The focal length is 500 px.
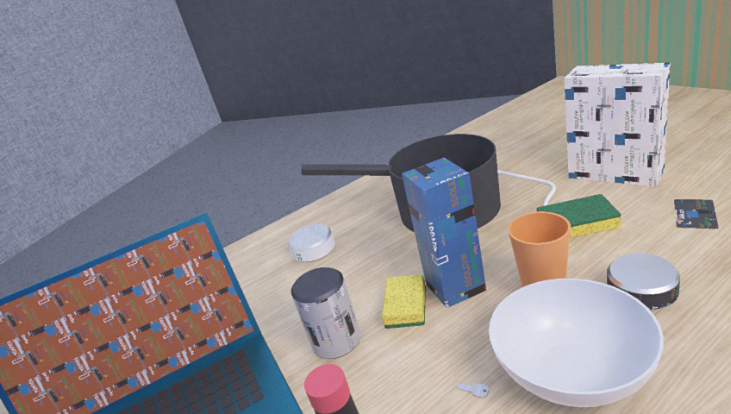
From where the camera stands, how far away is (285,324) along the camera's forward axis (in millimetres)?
792

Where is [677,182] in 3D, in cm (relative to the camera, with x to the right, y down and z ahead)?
(54.8, -4.3, 88.3)

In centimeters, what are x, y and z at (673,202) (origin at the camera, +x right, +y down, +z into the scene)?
(51.2, -0.8, 83.5)

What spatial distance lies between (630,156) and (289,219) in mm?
681

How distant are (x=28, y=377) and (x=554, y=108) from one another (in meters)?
1.23

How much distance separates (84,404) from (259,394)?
0.25m

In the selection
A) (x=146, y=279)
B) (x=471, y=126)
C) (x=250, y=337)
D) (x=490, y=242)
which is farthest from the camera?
(x=471, y=126)

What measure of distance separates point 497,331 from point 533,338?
0.06m

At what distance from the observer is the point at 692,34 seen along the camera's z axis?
3.831ft

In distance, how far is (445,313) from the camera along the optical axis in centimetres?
73.0

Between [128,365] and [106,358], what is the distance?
0.101 feet

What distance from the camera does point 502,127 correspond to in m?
1.27

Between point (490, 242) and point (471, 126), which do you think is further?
point (471, 126)

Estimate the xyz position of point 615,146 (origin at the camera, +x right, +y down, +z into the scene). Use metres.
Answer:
(0.445, -0.108, 0.892)

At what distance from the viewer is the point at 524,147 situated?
44.96 inches

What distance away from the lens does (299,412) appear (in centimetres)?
61.9

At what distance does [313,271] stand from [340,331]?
0.09 metres

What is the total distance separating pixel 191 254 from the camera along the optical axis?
72.7cm

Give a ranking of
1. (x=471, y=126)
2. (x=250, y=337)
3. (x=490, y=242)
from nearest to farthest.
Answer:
(x=250, y=337) < (x=490, y=242) < (x=471, y=126)

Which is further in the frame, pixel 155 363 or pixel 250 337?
pixel 250 337

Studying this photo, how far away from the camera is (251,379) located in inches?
27.05

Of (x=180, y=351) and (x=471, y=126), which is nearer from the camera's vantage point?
(x=180, y=351)

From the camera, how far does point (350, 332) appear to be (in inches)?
27.28
